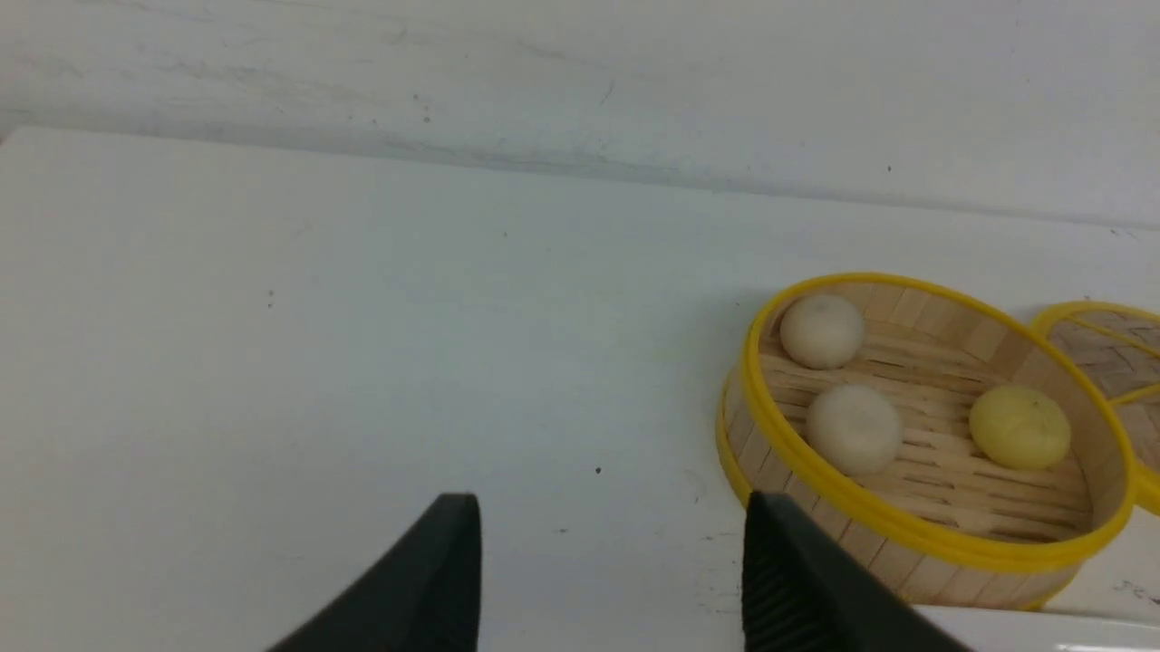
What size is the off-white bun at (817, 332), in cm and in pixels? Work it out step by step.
Physical span ≈ 5.3 cm
Edge pixels: (779, 332), (865, 332)
Apparent span = 865 - 779 = 86 px
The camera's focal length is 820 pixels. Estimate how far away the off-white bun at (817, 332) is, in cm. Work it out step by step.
Depth = focal length · physical span / apparent span = 820 · 5.3 / 86 = 50.5 cm
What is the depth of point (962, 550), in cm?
40.4
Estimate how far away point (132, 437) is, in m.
0.444
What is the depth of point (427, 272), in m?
0.595
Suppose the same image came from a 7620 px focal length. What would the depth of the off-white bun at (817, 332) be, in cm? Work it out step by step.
Depth = focal length · physical span / apparent span = 7620 · 5.3 / 86 = 469.6 cm
